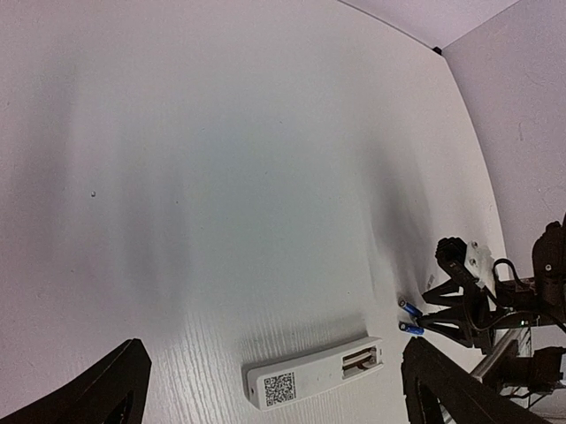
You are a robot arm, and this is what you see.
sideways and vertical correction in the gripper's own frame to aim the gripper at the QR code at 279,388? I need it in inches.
0.2 to the right / 5.7 down
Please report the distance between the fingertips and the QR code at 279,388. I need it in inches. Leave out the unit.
6.4
